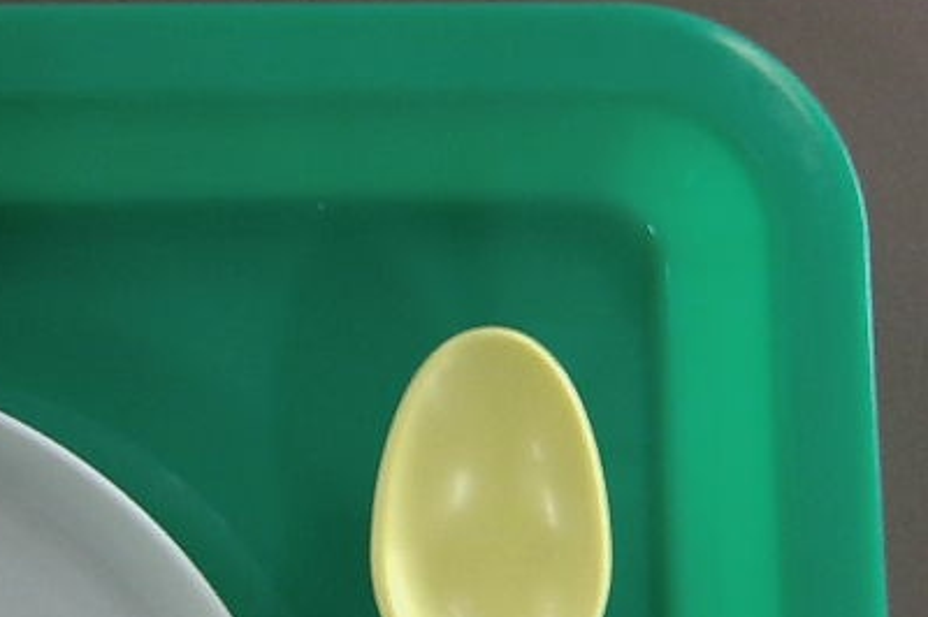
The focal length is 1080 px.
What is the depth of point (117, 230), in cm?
19.5
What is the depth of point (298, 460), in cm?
19.2
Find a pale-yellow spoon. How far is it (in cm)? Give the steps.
Pixel: (490, 546)
Opposite edges: (381, 610), (602, 610)
Span in pixels = 602 - 381 = 221 px
Real span ≈ 3.3 cm
Depth = focal length · real span / span in pixels = 1080 · 3.3 / 221 = 16.1 cm
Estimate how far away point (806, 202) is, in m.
0.17
